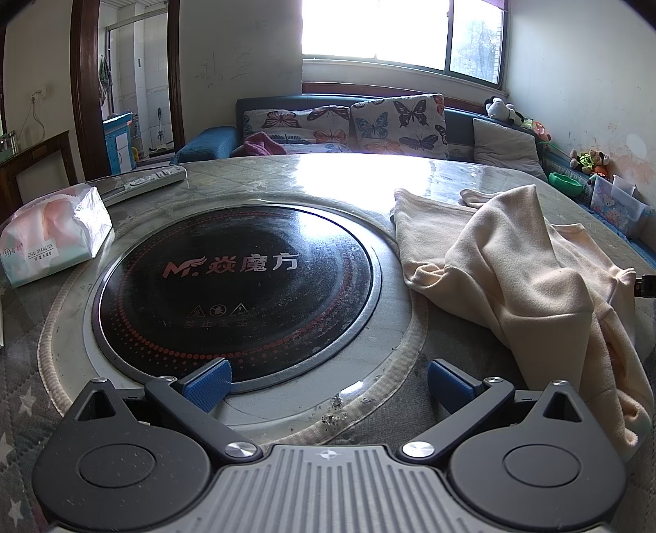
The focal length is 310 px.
Q1. Now determine: point (377,425) or point (279,101), which is farther from the camera?
A: point (279,101)
B: point (377,425)
A1. A

Q2. Looking at this photo, would you say point (560,119) is nearer to the camera than point (570,251)?
A: Yes
B: No
A2. B

Q3. How much more distant from the viewpoint is point (456,162) than point (312,438)?
A: 0.80 meters
B: 0.40 meters
A3. B

Q4. Between point (570,251) and point (456,162), how far is it?
A: 0.23 meters
B: 0.35 meters
A4. B

Q5. Say the depth of point (412,437).
A: 0.13 meters
B: 0.06 meters
C: 0.03 meters
A5. A

Q6. Between point (377,425) and point (279,101), what's the distance?
A: 1.83 meters
B: 7.64 meters
C: 2.94 meters
D: 4.74 meters
A6. A

